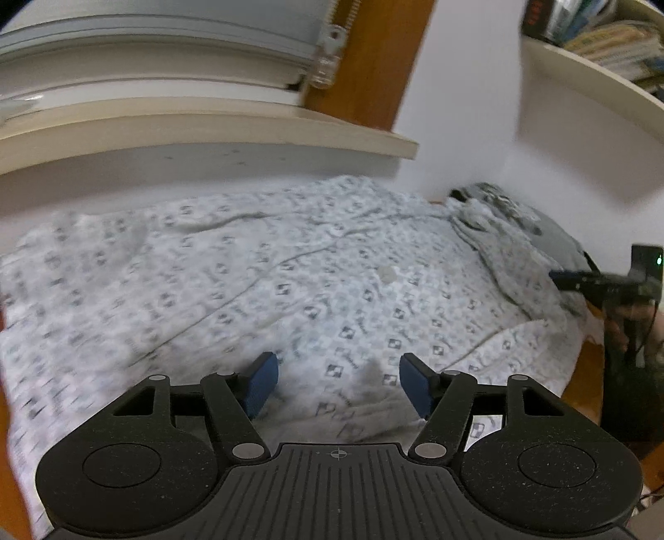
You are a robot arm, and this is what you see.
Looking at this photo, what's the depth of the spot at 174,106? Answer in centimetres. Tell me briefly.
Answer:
The camera is separated from the spot at 174,106 by 21 cm.
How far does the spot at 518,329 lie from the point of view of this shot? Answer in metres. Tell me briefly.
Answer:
The spot at 518,329 is at a depth of 0.25 m.
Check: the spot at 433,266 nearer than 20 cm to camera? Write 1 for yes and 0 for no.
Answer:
0
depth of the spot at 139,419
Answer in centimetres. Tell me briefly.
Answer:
In this image, the depth of the spot at 139,419 is roughly 6 cm.
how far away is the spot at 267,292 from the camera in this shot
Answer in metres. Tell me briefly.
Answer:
The range from the camera to the spot at 267,292 is 0.21 m.
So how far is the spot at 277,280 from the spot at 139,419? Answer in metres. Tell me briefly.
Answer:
The distance separating the spot at 277,280 and the spot at 139,419 is roughly 0.17 m.
